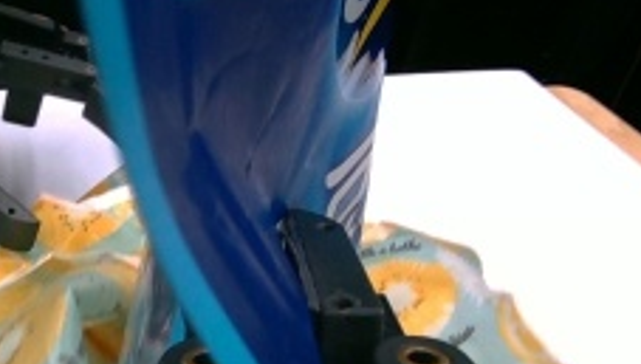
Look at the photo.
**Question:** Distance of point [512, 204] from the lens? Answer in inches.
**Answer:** 16.4 inches

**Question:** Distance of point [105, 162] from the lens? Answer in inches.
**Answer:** 14.6 inches

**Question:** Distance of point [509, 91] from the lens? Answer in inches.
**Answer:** 21.5 inches

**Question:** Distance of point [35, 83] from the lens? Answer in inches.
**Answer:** 11.1 inches

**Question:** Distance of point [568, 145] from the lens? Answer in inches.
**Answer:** 19.4 inches

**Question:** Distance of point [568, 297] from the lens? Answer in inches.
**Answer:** 14.1 inches

